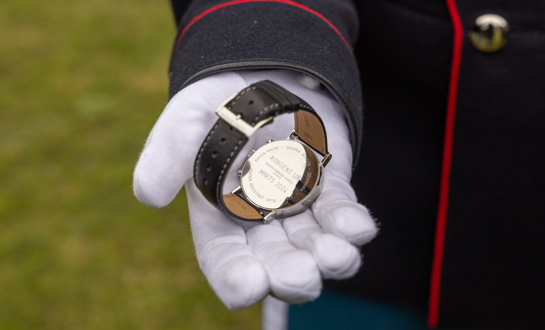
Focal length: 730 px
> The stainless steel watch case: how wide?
4.1 cm
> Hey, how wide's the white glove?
10.9 cm
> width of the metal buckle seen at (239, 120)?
2.2 cm
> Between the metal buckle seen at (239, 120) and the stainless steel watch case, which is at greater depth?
the stainless steel watch case
